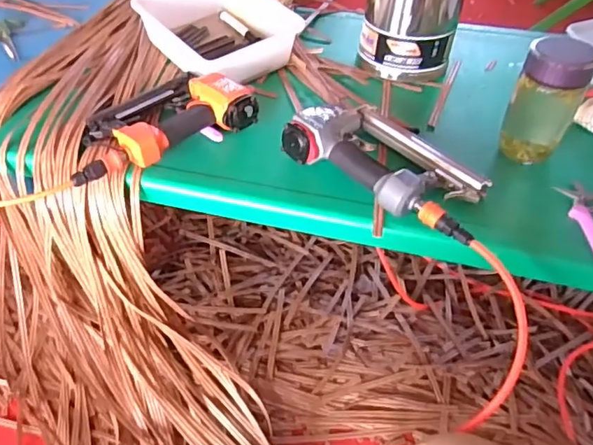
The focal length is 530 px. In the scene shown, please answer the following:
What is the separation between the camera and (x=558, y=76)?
2.258 feet

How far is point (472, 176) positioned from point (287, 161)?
0.806 feet

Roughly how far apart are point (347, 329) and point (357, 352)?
5.5 centimetres

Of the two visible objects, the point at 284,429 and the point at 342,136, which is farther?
the point at 284,429

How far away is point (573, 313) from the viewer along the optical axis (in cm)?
124.5

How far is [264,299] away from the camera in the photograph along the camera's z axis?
114.9 centimetres

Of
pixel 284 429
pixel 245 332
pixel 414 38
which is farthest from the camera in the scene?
pixel 245 332

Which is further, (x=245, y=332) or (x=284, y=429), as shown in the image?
(x=245, y=332)

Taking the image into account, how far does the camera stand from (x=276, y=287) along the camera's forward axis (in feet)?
3.866

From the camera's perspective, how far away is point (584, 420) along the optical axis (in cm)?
104.3

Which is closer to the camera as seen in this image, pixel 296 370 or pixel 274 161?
pixel 274 161

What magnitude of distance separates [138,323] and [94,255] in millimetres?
149

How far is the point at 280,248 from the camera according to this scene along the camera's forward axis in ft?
4.234

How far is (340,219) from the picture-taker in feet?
2.286

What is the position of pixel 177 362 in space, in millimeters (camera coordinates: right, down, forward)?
(-219, 250, 942)

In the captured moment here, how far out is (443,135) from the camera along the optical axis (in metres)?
0.821

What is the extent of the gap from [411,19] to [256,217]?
419 millimetres

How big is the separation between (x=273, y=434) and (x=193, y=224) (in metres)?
0.567

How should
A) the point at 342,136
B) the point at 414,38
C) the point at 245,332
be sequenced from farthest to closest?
the point at 245,332
the point at 414,38
the point at 342,136

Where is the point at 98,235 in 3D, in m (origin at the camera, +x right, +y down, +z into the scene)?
(-0.292, 0.018, 0.743)

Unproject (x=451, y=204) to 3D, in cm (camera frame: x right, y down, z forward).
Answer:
(19.8, -2.5, 72.8)

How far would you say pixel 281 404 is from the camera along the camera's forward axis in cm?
101.1

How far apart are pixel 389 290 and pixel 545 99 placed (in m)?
0.592
